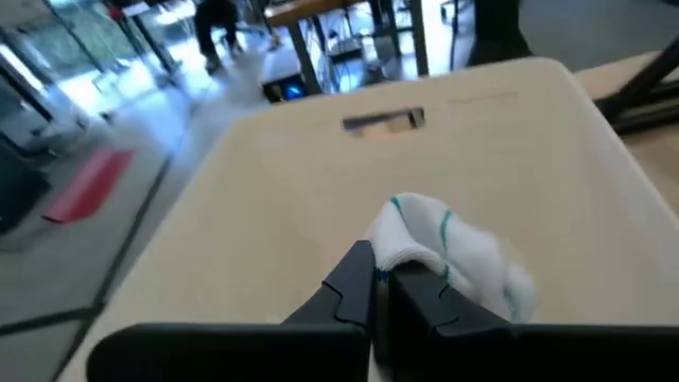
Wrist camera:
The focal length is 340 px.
Of point x=266, y=302 and point x=643, y=239, which has the smaller depth?
=> That's point x=643, y=239.
I'm wondering how far point x=353, y=157 is from point x=643, y=239.
=> That's roughly 0.246 meters.
If I'm looking through this camera, how far away is point x=353, y=157?
=> It's 0.365 meters away.
point x=358, y=46 or point x=366, y=201 nearer to camera
=> Going with point x=366, y=201.
Along the viewing direction, how far away is point x=31, y=111?
=> I'd say 3.571 meters.
From the camera, how far is point x=245, y=187?
=> It's roughly 0.338 meters from the lens.
Distance from point x=366, y=201 to point x=358, y=46?
=> 2.463 meters
